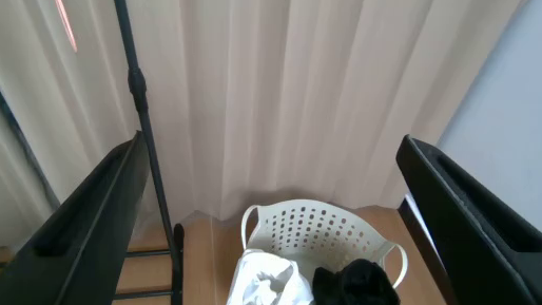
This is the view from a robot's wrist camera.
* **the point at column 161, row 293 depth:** 1.176 metres
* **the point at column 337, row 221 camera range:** 1.166 metres
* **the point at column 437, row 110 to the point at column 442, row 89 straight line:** 0.080 metres
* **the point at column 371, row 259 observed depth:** 1.083 metres
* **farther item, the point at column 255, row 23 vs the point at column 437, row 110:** The point at column 437, row 110
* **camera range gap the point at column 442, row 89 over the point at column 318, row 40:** 0.193 metres
